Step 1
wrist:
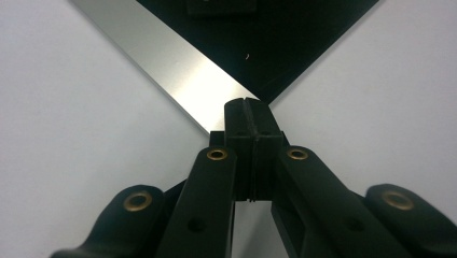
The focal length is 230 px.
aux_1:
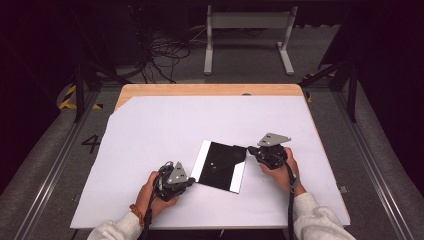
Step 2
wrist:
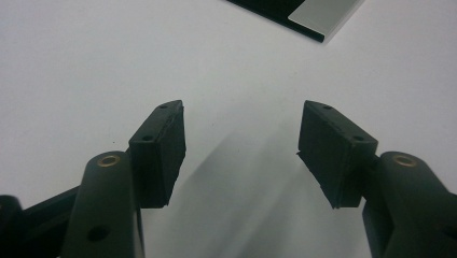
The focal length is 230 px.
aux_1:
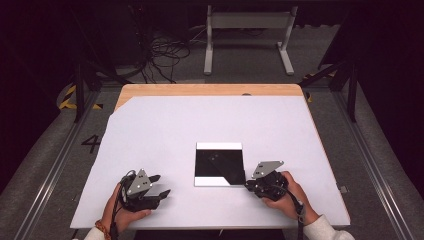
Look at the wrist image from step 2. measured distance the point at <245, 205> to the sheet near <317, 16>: 144 millimeters
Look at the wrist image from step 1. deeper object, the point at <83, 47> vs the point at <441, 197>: the point at <83, 47>
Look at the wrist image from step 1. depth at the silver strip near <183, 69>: 120 millimeters
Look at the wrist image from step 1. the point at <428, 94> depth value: 113 millimeters
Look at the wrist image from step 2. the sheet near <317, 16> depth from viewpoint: 169 millimeters
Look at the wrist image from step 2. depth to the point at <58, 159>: 125 millimeters
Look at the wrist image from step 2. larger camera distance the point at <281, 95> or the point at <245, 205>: the point at <281, 95>
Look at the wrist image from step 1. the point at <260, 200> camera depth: 85 millimeters
